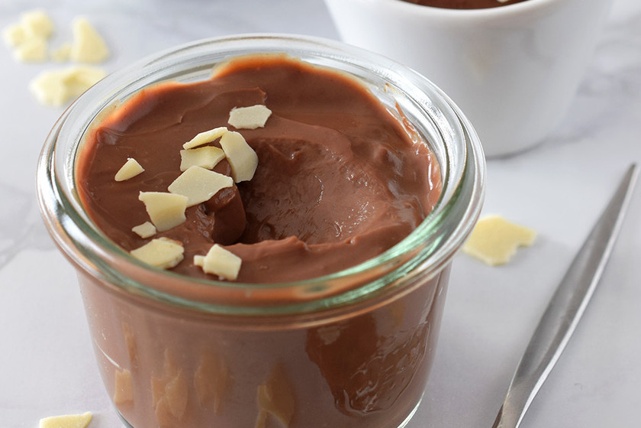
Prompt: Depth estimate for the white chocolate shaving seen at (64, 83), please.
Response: Around 35.1cm

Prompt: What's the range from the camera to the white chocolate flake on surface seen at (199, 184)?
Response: Around 23.9cm

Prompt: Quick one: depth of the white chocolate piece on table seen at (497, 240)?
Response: Around 30.3cm

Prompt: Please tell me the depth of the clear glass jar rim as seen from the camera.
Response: Around 21.1cm

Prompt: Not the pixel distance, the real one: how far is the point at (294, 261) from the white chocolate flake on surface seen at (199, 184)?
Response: Around 2.7cm

